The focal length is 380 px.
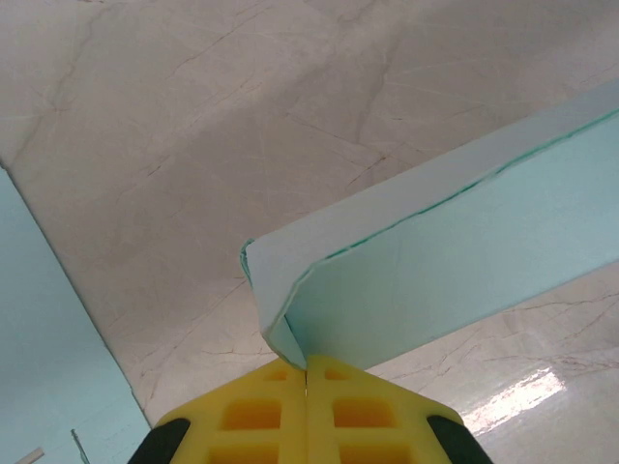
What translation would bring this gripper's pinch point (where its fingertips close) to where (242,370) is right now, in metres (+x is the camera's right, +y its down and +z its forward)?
(-0.033, 0.036, 0.105)

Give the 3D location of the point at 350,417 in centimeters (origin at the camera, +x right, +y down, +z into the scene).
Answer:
(0.9, 3.5, 7.2)

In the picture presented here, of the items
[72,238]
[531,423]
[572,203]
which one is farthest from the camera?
[72,238]

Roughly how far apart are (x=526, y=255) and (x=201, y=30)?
0.207 m

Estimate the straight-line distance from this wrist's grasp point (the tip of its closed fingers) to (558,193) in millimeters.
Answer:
84

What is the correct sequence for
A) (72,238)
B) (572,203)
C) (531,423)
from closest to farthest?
(572,203)
(531,423)
(72,238)

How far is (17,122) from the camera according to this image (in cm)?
21.9

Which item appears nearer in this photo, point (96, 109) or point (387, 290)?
point (387, 290)

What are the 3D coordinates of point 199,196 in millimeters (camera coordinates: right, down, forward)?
(-57, -20, 208)

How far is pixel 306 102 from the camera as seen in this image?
21.0cm

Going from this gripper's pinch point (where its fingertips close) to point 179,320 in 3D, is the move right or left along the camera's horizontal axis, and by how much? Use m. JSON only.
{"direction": "left", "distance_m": 0.067}

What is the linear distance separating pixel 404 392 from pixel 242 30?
0.213m

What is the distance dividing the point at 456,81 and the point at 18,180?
25.2 cm

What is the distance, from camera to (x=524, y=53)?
0.206 m

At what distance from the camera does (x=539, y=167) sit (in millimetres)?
103

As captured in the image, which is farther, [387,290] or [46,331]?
[46,331]

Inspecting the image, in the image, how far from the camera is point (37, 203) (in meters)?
0.213

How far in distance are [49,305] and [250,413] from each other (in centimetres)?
18.6

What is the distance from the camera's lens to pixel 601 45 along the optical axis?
0.668ft

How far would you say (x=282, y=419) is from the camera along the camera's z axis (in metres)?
0.065

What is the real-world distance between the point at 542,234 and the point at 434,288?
33 millimetres

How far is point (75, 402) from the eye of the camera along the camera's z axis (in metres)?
0.200

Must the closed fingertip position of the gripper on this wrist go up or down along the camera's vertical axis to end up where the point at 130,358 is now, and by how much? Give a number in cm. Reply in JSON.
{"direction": "down", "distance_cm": 3.2}

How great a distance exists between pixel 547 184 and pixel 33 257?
244mm

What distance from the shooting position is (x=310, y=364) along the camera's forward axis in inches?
3.27

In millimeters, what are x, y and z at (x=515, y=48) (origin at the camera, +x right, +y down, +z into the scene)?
(116, -101, 206)
